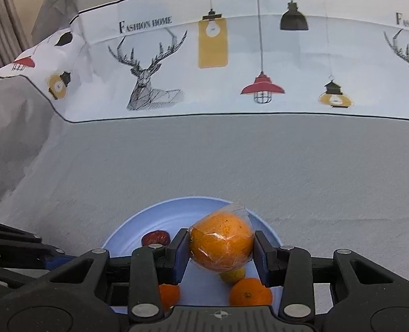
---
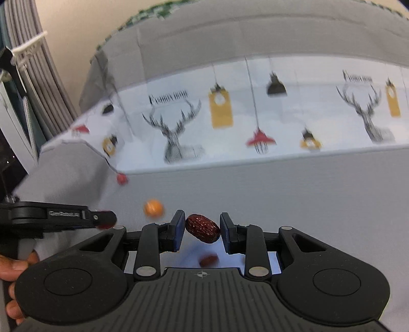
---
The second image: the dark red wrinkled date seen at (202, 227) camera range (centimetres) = 14.2
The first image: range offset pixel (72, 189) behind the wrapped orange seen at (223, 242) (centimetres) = 24.5
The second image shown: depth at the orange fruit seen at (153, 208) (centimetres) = 38.6
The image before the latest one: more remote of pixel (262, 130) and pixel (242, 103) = pixel (242, 103)
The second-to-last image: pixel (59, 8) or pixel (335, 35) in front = pixel (335, 35)
